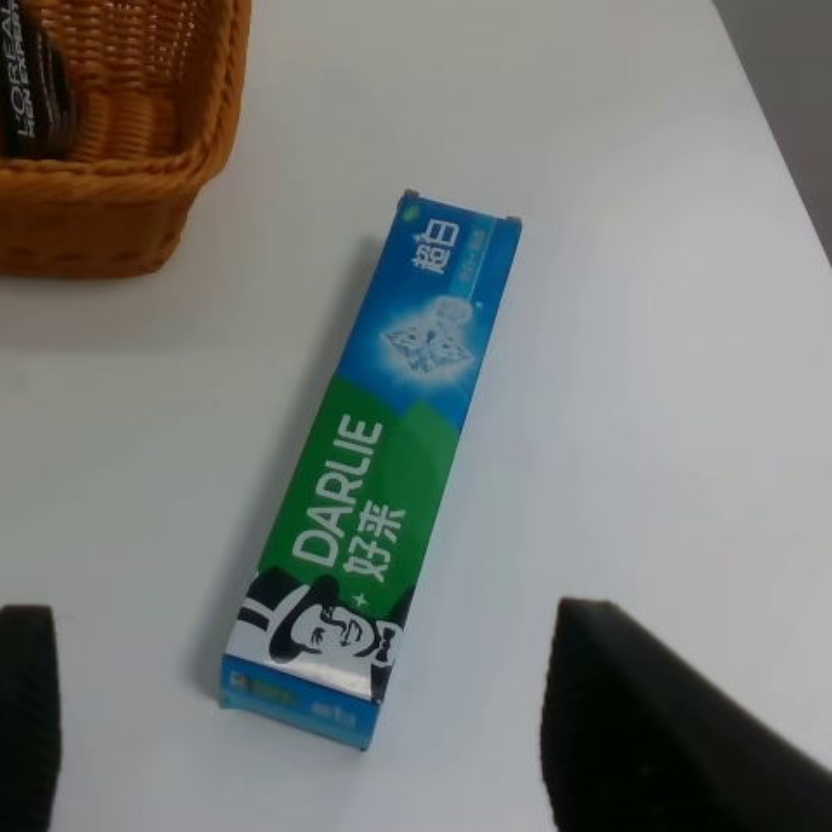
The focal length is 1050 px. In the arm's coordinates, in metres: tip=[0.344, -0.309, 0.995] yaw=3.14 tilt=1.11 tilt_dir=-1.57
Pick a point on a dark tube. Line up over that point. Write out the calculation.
Dark tube: at (25, 78)
Where the gripper would land: below the image
Offset right in the image ≈ -0.099 m
Offset up in the image ≈ 0.335 m
Image right, in the arm's axes = (cos(yaw), sin(yaw)) = (cos(3.14), sin(3.14)) = (-1.000, 0.002)
Image up, in the arm's axes = (-sin(yaw), cos(yaw)) = (-0.002, -1.000)
Move = offset right · image right + offset up · image up = -0.099 · (-1.000, 0.002) + 0.335 · (-0.002, -1.000) = (0.098, -0.335) m
Goal = tip + move = (0.344, -0.309) + (0.098, -0.335) = (0.442, -0.644) m
Distance to move = √(0.098² + (-0.335)²) = 0.349 m
Lined up before the move (within 0.02 m)? 0.349 ≥ 0.02, so no
